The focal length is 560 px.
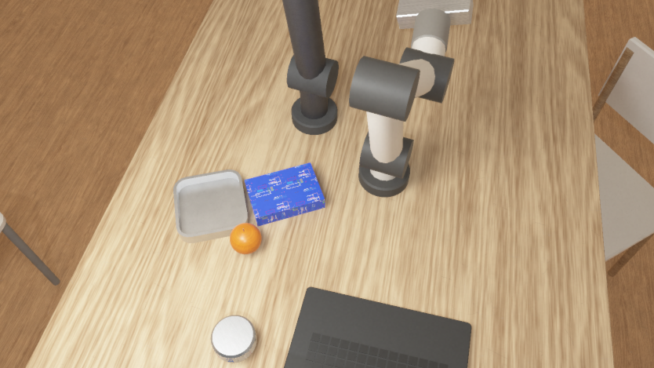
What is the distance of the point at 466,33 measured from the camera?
1596mm

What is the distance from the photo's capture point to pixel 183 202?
1267mm

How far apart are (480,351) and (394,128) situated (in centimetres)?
46.0

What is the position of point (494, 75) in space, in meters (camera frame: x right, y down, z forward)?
(0.450, -0.291, 1.498)

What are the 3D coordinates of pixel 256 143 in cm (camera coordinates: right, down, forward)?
(-17.5, -10.0, 136.9)

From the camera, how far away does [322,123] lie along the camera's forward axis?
135.8 centimetres

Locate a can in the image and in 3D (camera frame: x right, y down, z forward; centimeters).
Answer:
[234,338], at (-17.6, 29.2, 105.0)

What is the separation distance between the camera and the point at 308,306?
1.111m

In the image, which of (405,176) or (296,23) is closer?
(296,23)

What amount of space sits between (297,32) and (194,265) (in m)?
0.528

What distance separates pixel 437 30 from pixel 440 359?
645 millimetres

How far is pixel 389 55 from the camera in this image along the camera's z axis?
1.546m

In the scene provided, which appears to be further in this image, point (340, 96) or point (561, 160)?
point (340, 96)

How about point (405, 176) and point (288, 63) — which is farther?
point (288, 63)

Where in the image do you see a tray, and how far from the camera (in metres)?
[209, 205], 1.260 metres

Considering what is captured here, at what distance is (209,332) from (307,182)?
38.5 centimetres

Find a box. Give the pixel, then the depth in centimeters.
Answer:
[285, 194], 123.7 centimeters

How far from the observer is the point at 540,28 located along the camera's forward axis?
63.23 inches

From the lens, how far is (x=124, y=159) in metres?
2.465

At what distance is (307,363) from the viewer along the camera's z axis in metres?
1.044
